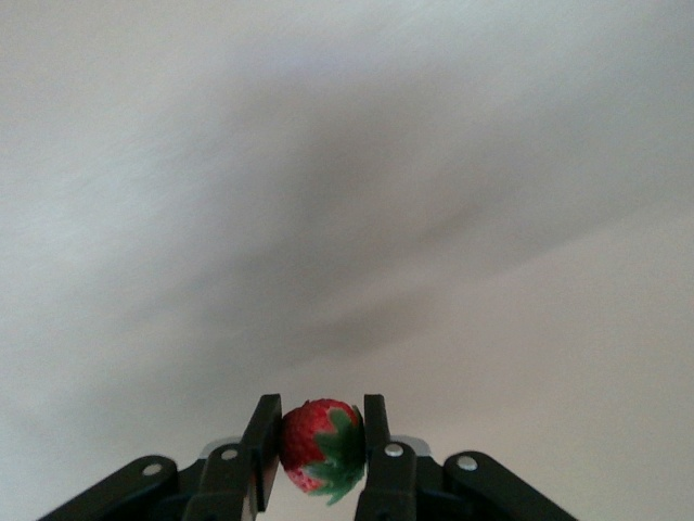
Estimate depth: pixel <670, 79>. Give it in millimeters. about 172 mm
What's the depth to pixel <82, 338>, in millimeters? about 272 mm
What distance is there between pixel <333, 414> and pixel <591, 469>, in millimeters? about 242 mm
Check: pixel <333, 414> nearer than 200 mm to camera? yes
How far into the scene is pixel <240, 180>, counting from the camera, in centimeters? about 21.1 cm
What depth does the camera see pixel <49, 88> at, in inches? about 7.7 in
